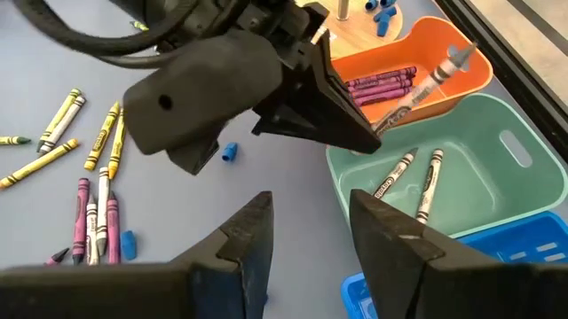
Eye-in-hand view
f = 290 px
How far forward of the tool tip is the orange tray @ x=421, y=50, along the tool axis? Tell me briefly.
239 mm forward.
To get my fingers lined up with the green tray @ x=493, y=191, which way and how far do I move sideways? Tell me briefly.
174 mm right.
How much do the fingers need to go left or right to get in line with the orange tray @ x=421, y=50? Tell me briefly.
Roughly 140 mm right for the orange tray @ x=421, y=50.
According to the camera on the gripper, do we move up or down to point at the orange tray @ x=421, y=50? Tell me briefly.
Up, in the image.
In gripper-forward terms, how far away is the green tray @ x=493, y=191 from the tips? Tell me briefly.
The green tray @ x=493, y=191: 129 mm.
